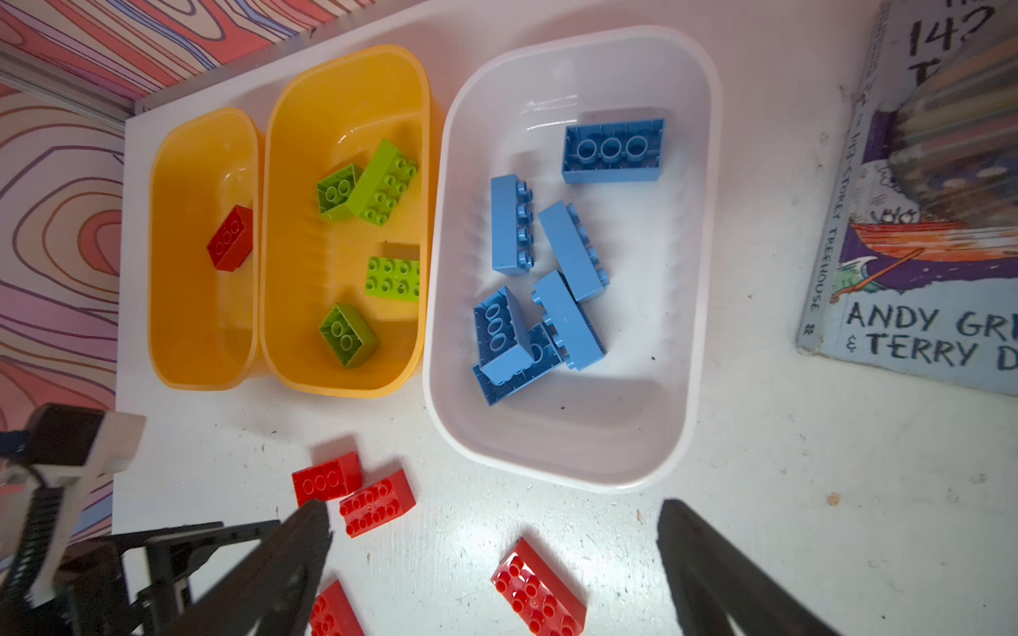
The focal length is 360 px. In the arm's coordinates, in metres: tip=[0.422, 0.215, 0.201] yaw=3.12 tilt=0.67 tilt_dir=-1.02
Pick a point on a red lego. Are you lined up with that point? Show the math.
Red lego: at (383, 500)
Where the gripper would land if lowered straight down: (583, 409)
Offset right in the picture ≈ -0.168 m
Offset up in the picture ≈ -0.080 m
Picture right, in the arm's axes = (cos(yaw), sin(yaw)) = (cos(3.12), sin(3.12)) = (-1.000, 0.022)
Picture up, in the arm's axes = (-sin(yaw), cos(yaw)) = (-0.022, -1.000)
Move = offset right × picture right + offset up × picture up = -0.168 × (-1.000, 0.022) + (-0.080) × (-0.022, -1.000) = (0.170, 0.076) m
Goal = tip + move = (0.422, 0.215) + (0.170, 0.076) = (0.592, 0.291) m
Distance to move = √(0.170² + 0.076²) = 0.186 m
Lined up (within 0.02 m)? 0.186 ≥ 0.02, so no
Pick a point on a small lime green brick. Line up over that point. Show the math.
Small lime green brick: at (344, 329)
Where the gripper would land if lowered straight down: (583, 409)
Offset right in the picture ≈ -0.206 m
Offset up in the picture ≈ 0.058 m
Picture right, in the arm's axes = (cos(yaw), sin(yaw)) = (cos(3.12), sin(3.12)) = (-1.000, 0.022)
Picture up, in the arm's axes = (-sin(yaw), cos(yaw)) = (-0.022, -1.000)
Move = offset right × picture right + offset up × picture up = -0.206 × (-1.000, 0.022) + 0.058 × (-0.022, -1.000) = (0.205, -0.063) m
Goal = tip + move = (0.422, 0.215) + (0.205, -0.063) = (0.627, 0.152) m
Distance to move = √(0.205² + (-0.063)²) = 0.214 m
Already lined up (within 0.02 m)? 0.214 ≥ 0.02, so no
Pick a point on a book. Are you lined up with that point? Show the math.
Book: at (910, 308)
Where the gripper would land if lowered straight down: (583, 409)
Offset right in the picture ≈ 0.169 m
Offset up in the picture ≈ 0.062 m
Picture right, in the arm's axes = (cos(yaw), sin(yaw)) = (cos(3.12), sin(3.12)) = (-1.000, 0.022)
Picture up, in the arm's axes = (-sin(yaw), cos(yaw)) = (-0.022, -1.000)
Move = offset right × picture right + offset up × picture up = 0.169 × (-1.000, 0.022) + 0.062 × (-0.022, -1.000) = (-0.170, -0.058) m
Goal = tip + move = (0.422, 0.215) + (-0.170, -0.058) = (0.252, 0.157) m
Distance to move = √((-0.170)² + (-0.058)²) = 0.180 m
Lined up (within 0.02 m)? 0.180 ≥ 0.02, so no
